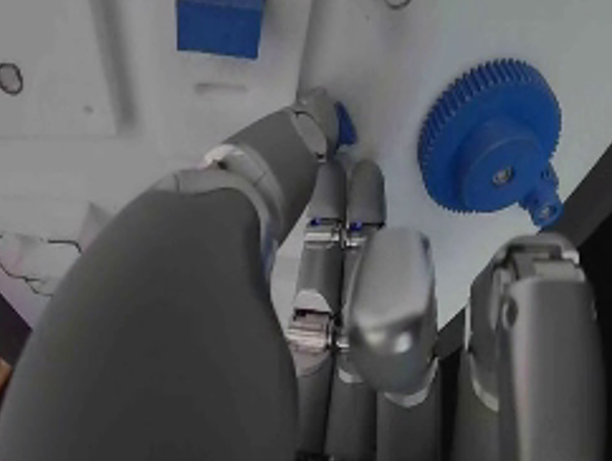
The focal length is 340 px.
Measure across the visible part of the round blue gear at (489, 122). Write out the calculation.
True span ≈ 4.9 cm
Edges: (489, 62), (489, 211)
Span in the image = 211 - 62 = 149 px
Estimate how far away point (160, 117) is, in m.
0.117
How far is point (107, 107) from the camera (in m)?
0.113
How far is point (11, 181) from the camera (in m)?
0.150
